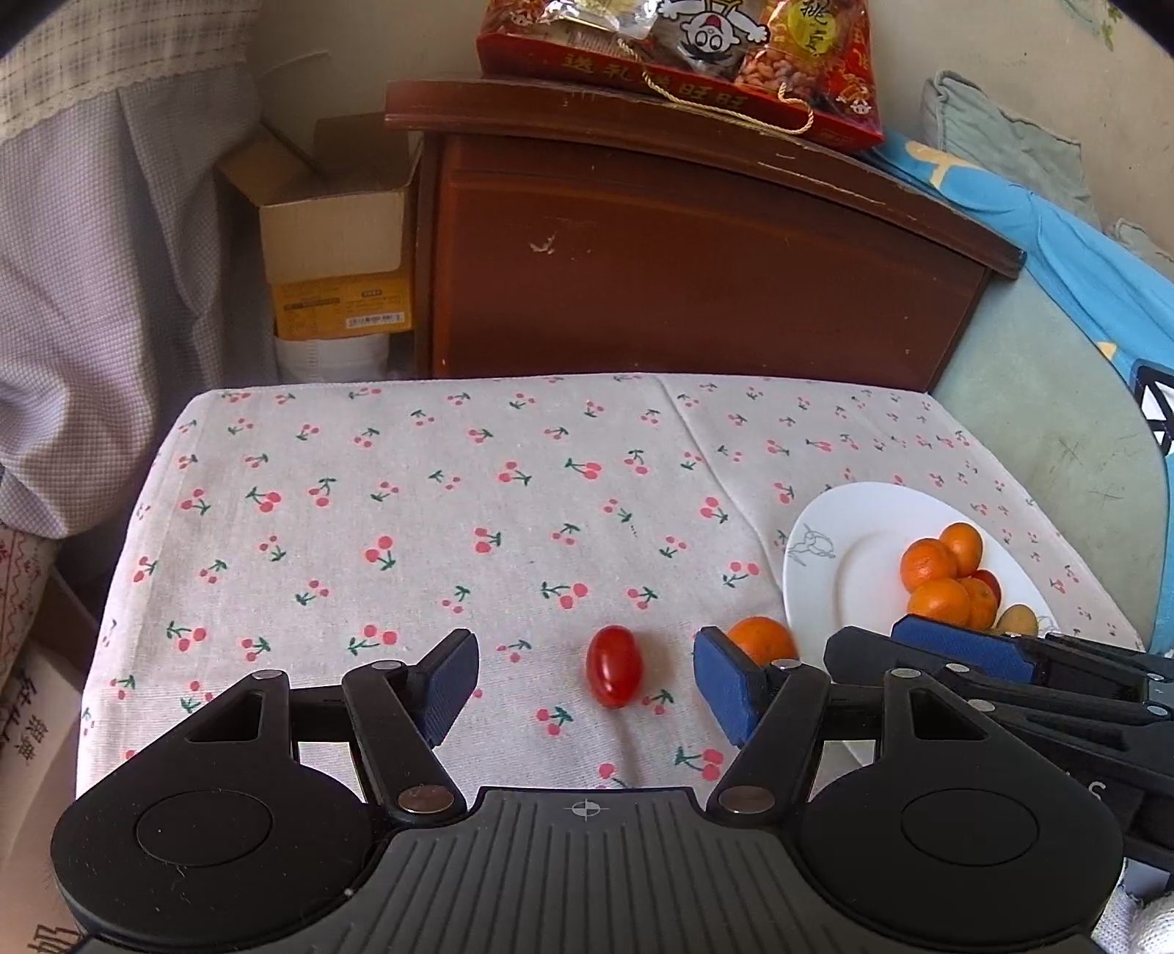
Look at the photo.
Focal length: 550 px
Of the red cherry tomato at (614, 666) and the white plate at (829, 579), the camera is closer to the red cherry tomato.
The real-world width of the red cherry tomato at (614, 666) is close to 2 cm.
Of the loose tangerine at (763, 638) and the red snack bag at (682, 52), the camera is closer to the loose tangerine.
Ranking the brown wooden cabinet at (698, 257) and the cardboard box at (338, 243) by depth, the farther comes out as the cardboard box.
